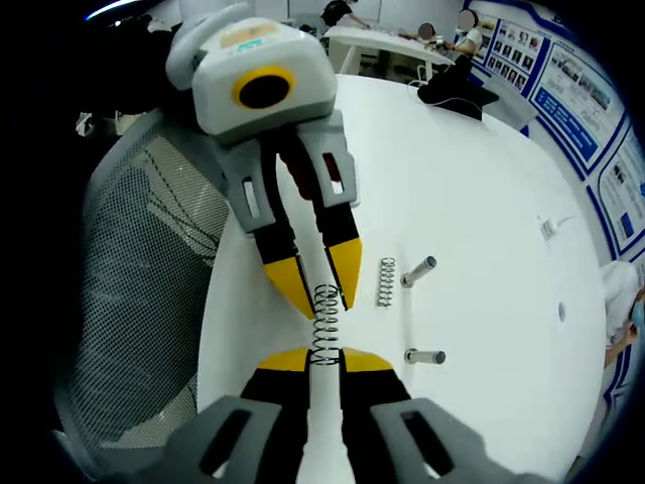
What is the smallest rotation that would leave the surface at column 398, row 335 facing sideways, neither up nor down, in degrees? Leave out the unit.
90
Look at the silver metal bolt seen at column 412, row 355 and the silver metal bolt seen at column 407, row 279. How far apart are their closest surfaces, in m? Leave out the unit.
0.066
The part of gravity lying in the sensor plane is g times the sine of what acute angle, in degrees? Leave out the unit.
27
